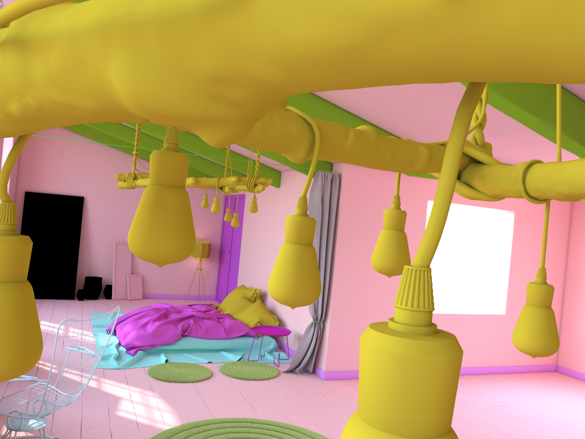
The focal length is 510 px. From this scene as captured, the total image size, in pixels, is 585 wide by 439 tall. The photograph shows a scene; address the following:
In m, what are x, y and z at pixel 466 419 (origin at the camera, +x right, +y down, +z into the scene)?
(1.99, 2.22, 5.81)

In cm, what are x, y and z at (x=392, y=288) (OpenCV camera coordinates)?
(141, 89, 715)

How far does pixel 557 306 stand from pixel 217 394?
586cm

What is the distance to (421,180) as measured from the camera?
7266 millimetres

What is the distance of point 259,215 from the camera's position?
32.2 ft

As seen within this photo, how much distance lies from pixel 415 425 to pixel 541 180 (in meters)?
0.98

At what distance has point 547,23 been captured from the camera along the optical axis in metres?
0.21

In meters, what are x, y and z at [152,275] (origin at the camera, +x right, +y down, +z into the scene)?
(-3.26, 1.17, 11.76)

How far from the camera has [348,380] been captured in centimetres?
687

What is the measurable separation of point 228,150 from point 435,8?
6565 mm

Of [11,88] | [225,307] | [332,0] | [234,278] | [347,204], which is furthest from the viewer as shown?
[234,278]

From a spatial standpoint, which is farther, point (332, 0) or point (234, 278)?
point (234, 278)

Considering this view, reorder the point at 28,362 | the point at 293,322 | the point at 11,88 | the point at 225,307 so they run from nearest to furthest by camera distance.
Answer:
the point at 11,88, the point at 28,362, the point at 293,322, the point at 225,307

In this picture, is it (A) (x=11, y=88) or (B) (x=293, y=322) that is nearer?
(A) (x=11, y=88)

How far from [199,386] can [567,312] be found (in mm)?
6110

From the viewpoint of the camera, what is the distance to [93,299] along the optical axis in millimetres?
10954

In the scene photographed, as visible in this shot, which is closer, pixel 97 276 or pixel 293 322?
pixel 293 322

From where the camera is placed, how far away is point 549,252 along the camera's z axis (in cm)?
828

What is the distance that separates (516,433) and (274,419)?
8.68 feet

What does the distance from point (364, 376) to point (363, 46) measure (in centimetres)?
18

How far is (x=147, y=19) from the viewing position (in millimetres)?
326

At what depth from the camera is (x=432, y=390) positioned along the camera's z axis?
10.7 inches

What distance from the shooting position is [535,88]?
3.07 meters
